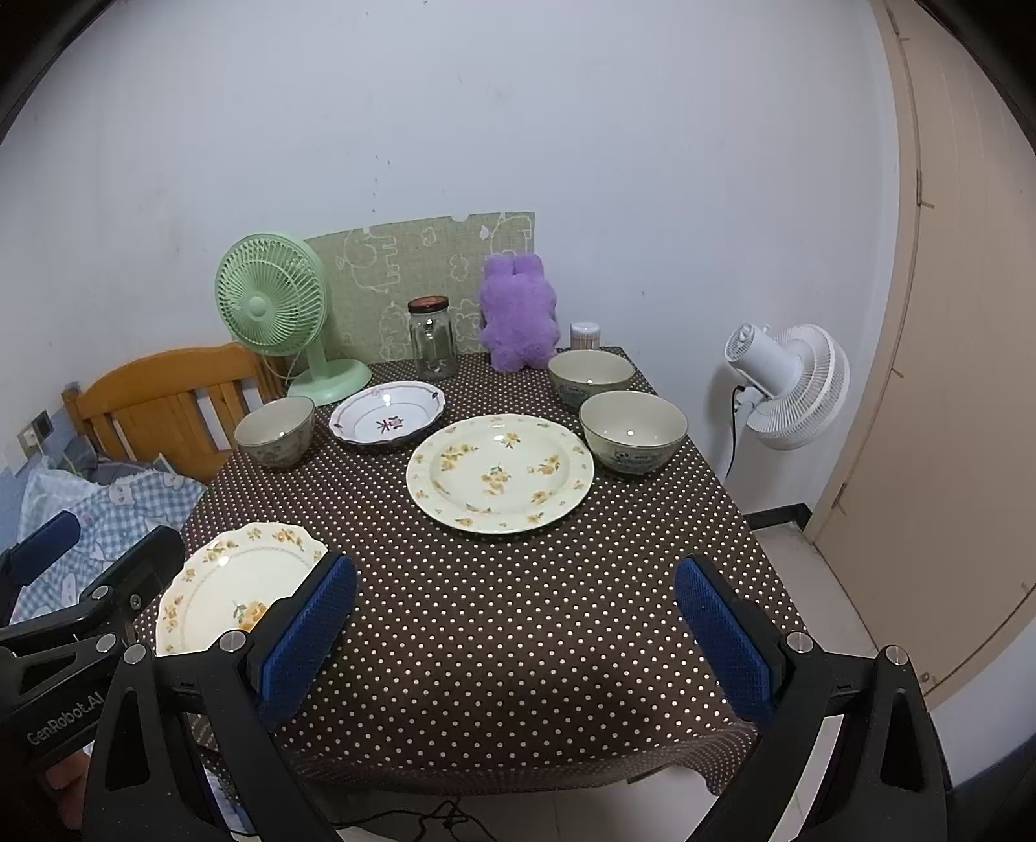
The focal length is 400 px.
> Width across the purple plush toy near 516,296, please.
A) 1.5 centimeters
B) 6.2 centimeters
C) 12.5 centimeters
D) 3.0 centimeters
C)
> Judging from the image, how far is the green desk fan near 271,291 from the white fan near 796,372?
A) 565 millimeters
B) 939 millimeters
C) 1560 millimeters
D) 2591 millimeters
B)
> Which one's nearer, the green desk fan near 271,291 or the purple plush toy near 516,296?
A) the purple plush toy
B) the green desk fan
B)
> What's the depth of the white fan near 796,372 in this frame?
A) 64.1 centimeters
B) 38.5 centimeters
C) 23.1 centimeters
A)
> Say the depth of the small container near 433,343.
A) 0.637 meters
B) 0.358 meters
A)
